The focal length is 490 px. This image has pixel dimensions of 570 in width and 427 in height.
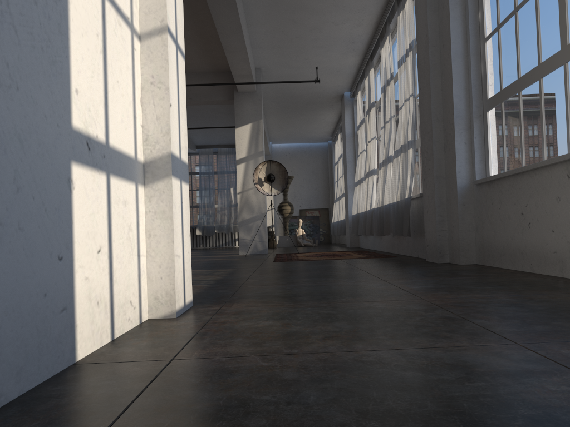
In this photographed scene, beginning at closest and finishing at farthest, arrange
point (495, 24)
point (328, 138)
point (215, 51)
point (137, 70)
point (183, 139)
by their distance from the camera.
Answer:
point (137, 70) → point (183, 139) → point (495, 24) → point (215, 51) → point (328, 138)

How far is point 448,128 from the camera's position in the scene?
17.7 ft

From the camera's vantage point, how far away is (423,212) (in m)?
6.51

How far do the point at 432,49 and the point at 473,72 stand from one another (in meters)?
0.68

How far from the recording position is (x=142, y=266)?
2.31m

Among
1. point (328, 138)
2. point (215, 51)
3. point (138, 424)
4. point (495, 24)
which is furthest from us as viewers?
point (328, 138)

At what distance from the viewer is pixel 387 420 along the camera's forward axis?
3.23ft

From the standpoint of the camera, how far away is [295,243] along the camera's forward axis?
1595 cm

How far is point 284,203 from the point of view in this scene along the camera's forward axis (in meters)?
16.1

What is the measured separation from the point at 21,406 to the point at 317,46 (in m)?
9.18

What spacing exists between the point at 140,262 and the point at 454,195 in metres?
3.84

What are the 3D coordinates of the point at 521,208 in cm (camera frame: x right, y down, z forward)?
(181, -13, 413)

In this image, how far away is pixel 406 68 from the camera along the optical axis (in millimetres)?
7027

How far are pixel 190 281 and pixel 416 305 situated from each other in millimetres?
1224

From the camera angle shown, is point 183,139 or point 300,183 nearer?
point 183,139

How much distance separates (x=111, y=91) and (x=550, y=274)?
328 centimetres

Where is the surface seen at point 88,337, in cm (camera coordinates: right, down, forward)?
(-73, 38, 167)

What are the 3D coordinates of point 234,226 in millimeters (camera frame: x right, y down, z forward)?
(-2684, 66, 18541)

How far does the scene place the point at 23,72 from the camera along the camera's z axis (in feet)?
4.28

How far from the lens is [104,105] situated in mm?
1894

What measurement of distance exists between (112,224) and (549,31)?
358 centimetres

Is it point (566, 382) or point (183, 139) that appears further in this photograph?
point (183, 139)

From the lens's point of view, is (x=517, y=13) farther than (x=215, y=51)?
No
